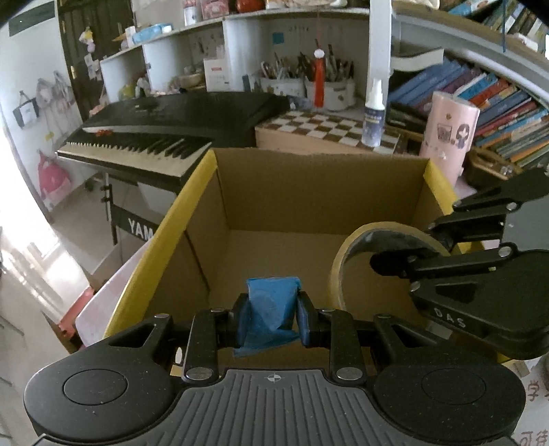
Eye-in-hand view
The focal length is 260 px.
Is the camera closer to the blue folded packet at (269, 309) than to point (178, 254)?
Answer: Yes
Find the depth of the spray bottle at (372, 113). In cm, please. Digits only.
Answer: 35.2
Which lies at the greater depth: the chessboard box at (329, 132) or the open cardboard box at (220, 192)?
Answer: chessboard box
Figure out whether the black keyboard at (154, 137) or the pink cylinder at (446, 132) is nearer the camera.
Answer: pink cylinder
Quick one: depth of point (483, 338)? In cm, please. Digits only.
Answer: 6.8
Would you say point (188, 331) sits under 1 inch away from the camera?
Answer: No
